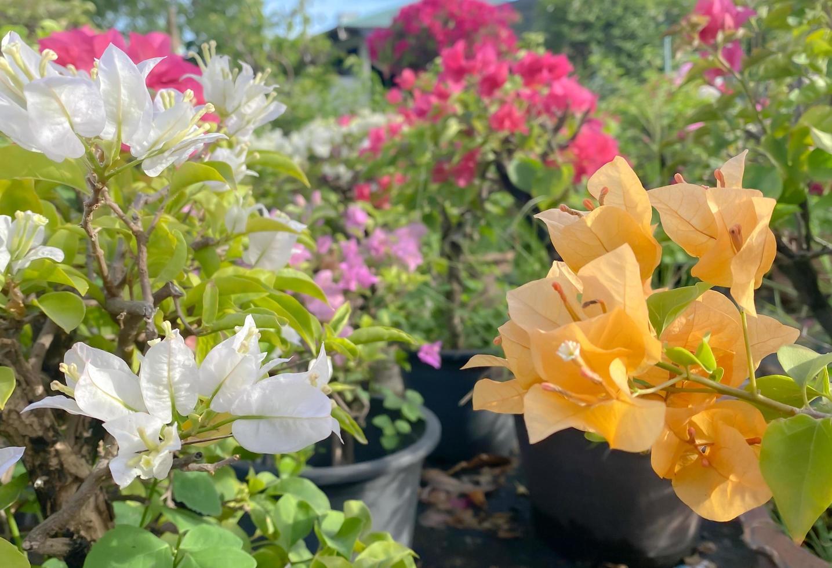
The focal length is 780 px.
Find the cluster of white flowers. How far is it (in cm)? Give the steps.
Position in the image: (191, 393)
Edge pixels: (29, 406), (329, 399)
Size in pixels = √((329 - 29)² + (406 - 399)²) = 300 px
Physical size ≈ 11.9 cm
Distance = focal length · physical size / size in pixels = 780 · 11.9 / 300 = 30.9 cm
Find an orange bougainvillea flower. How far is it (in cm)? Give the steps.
Position in the image: (594, 361)
Edge pixels: (564, 428), (600, 256)
Size in pixels = √((600 - 564)² + (428 - 256)²) = 176 px
Physical size ≈ 6.1 cm
Distance = focal length · physical size / size in pixels = 780 · 6.1 / 176 = 27.0 cm
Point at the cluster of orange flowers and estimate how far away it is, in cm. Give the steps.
Position in the image: (621, 345)
Edge pixels: (621, 158), (690, 507)
Size in pixels = √((690 - 621)² + (507 - 158)²) = 356 px
Physical size ≈ 13.5 cm
Distance = focal length · physical size / size in pixels = 780 · 13.5 / 356 = 29.6 cm
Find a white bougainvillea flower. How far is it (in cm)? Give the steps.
Position in the image: (95, 386)
Edge pixels: (53, 382), (141, 390)
Size in pixels = √((141 - 53)² + (390 - 382)²) = 88 px
Physical size ≈ 3.5 cm
Distance = focal length · physical size / size in pixels = 780 · 3.5 / 88 = 31.0 cm
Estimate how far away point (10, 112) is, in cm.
31.5
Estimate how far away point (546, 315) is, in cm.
29.1
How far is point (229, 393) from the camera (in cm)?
31.2
